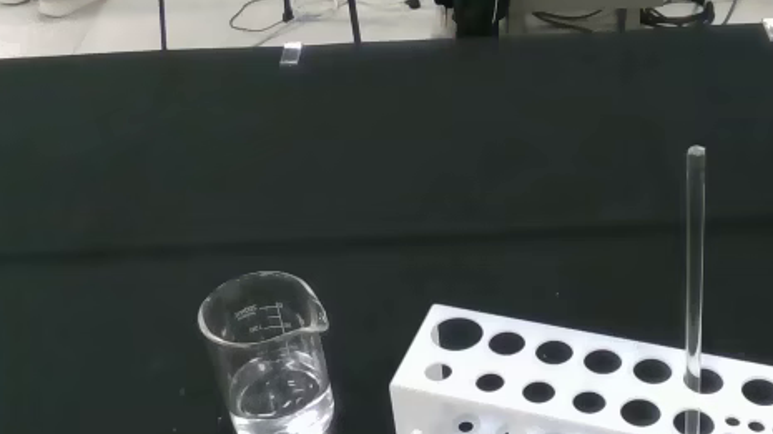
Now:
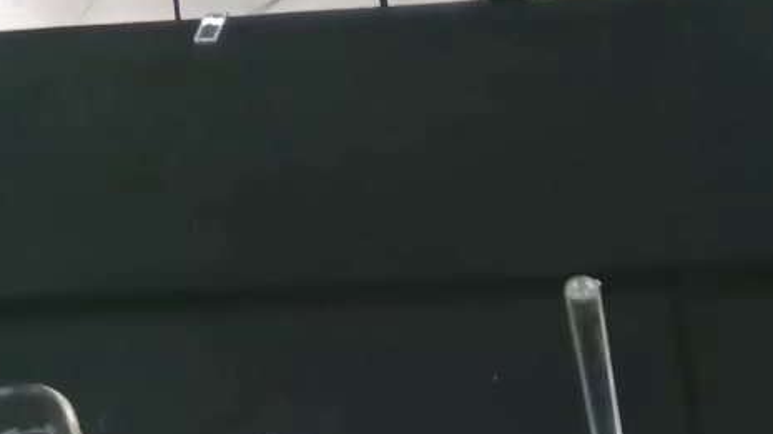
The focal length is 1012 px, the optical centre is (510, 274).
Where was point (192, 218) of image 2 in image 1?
[310, 191]
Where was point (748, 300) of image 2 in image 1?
[732, 243]
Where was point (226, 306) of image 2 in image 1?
[351, 250]
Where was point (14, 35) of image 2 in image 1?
[129, 57]
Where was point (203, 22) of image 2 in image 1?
[285, 49]
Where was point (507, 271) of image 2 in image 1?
[556, 226]
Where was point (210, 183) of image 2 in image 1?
[319, 167]
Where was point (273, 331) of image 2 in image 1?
[390, 265]
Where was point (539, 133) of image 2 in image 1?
[566, 133]
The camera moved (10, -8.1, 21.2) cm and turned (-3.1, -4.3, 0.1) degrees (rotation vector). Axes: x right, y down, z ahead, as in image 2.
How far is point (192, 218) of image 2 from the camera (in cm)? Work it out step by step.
Match in image 1: (310, 191)
Lens distortion: small
With the camera's turn undone = (310, 191) rotated by (3.1, 4.3, -0.1) degrees = (387, 137)
Shift in x = 387 - 192 = 195 px
Pixels from centre = 387 - 510 = -123 px
Depth = (focal length · move right - pixels from centre · move ahead) / shift = (1012 · 10 - (-123) · 21.2) / 195 = (10120 - (-2607.6)) / 195 = 12727.6 / 195 = 65.3 cm
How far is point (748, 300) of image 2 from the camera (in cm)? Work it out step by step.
Match in image 1: (732, 243)
Lens distortion: small
With the camera's turn undone = (732, 243) rotated by (3.1, 4.3, -0.1) degrees = (814, 186)
Shift in y = 186 - 300 = -114 px
Pixels from centre = 186 - 274 = -88 px
Depth = (focal length · move down - pixels from centre · move ahead) / shift = (1012 · (-8.1) - (-88) · 21.2) / (-114) = (-8197.2 - (-1865.6)) / (-114) = -6331.6 / (-114) = 55.5 cm
